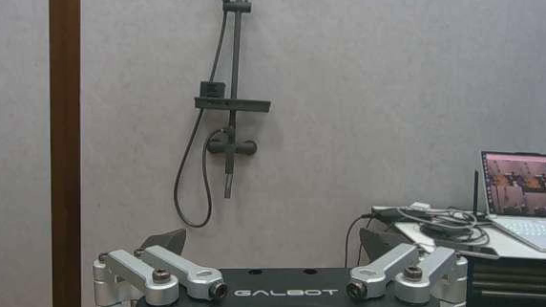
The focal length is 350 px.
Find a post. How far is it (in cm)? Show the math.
Position in the image: (65, 145)
Opposite edges: (51, 144), (79, 144)
Span in the image = 79 − 51 = 28 px
Physical span ≈ 4.9 cm
Distance = focal length × physical span ÷ span in the image = 350 × 4.9 ÷ 28 = 61.3 cm
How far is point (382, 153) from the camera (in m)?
1.285
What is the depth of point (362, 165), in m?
1.290
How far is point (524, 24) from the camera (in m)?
1.244
